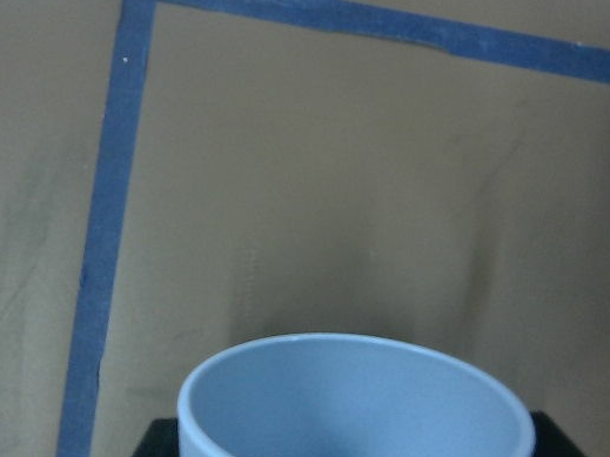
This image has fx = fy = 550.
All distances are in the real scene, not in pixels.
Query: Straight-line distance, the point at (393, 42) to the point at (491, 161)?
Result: Approximately 4.6 centimeters.
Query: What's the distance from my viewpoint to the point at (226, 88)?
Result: Approximately 16.0 centimeters.
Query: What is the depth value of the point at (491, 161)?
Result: Approximately 16.6 centimeters.
